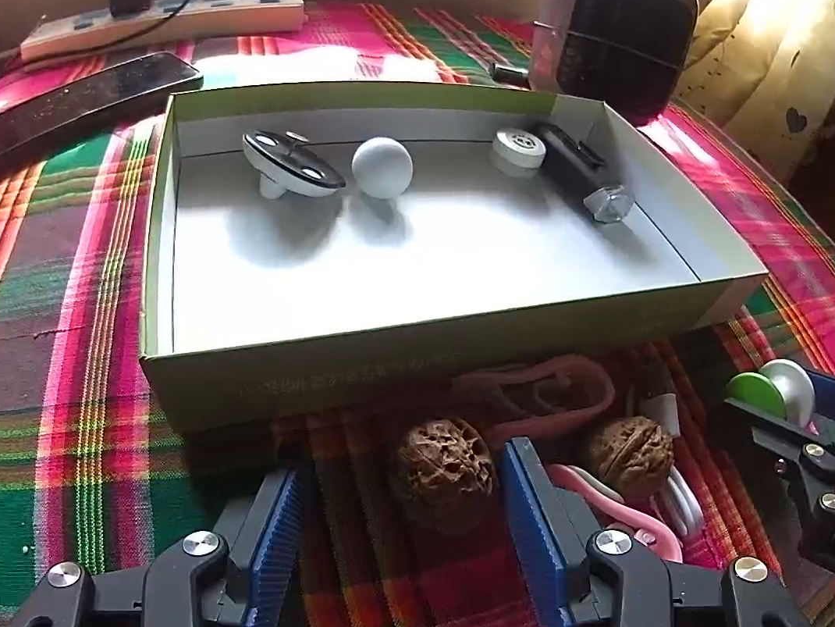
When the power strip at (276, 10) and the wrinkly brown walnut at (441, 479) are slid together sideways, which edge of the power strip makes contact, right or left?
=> right
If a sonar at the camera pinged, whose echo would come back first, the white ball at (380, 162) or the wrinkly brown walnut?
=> the wrinkly brown walnut
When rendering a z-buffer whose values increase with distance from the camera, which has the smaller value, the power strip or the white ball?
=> the white ball
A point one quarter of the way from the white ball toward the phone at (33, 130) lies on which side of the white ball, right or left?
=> left
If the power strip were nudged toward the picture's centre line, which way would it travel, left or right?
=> right
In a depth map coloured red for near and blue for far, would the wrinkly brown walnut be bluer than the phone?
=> no
